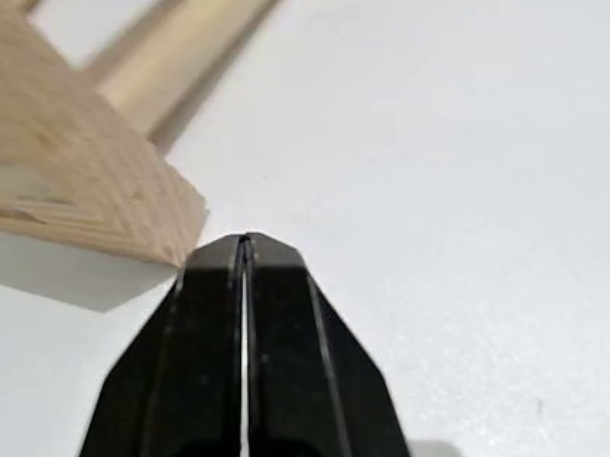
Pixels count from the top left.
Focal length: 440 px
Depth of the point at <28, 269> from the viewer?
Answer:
6.0 inches
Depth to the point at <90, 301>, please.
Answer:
5.5 inches
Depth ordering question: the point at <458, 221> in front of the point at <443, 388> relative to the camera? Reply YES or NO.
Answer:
NO
